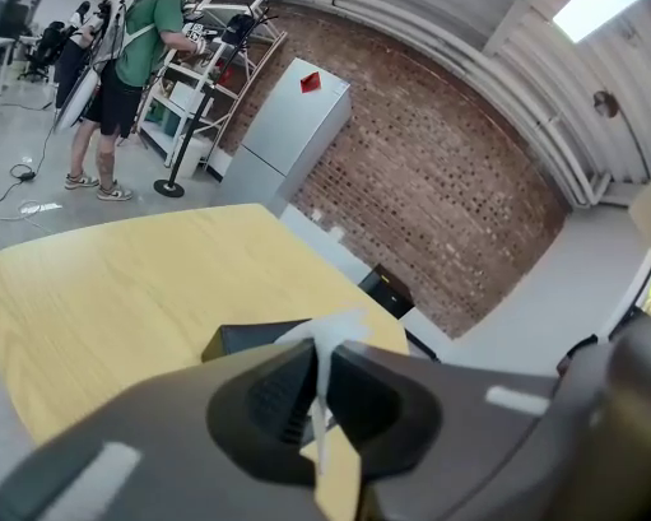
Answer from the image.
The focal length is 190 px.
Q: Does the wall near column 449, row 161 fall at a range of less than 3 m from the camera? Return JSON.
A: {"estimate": true}
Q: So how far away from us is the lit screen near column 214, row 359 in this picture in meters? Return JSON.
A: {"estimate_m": null}
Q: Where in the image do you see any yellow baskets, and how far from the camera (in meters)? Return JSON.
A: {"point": null, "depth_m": null}
